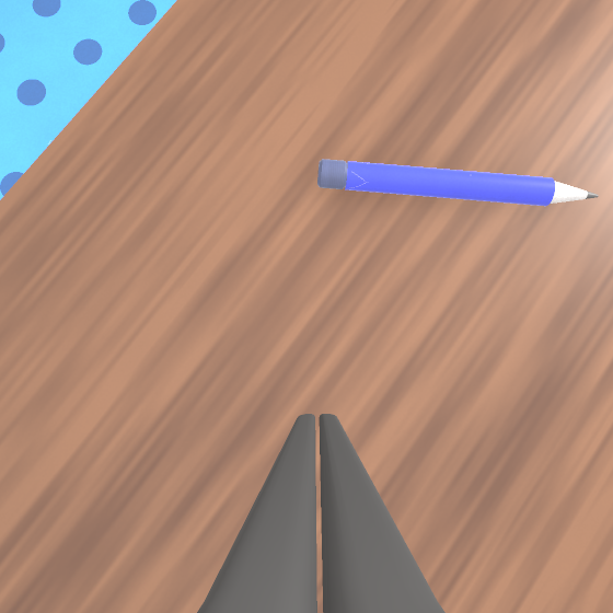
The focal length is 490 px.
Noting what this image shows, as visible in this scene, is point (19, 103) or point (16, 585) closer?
point (16, 585)

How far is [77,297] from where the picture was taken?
0.532ft

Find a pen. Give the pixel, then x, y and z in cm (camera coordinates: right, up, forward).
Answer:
(446,183), at (4.6, 4.0, 16.1)

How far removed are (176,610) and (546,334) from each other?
0.479ft

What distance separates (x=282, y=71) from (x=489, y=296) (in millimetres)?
107

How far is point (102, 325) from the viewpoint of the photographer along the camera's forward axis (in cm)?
16.1

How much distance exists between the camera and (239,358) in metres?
0.16

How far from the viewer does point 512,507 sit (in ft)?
0.51

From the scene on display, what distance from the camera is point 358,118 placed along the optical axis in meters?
0.17

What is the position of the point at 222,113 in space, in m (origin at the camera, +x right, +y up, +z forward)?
(-0.029, 0.068, 0.173)

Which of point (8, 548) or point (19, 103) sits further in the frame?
point (19, 103)

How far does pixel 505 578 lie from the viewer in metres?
0.15

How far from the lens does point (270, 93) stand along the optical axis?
0.17 metres

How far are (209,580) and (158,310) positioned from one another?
0.281ft

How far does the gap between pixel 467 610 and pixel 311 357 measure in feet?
0.30

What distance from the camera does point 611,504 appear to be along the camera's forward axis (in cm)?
15.7

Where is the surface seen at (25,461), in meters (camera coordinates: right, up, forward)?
(-0.088, -0.049, 0.154)
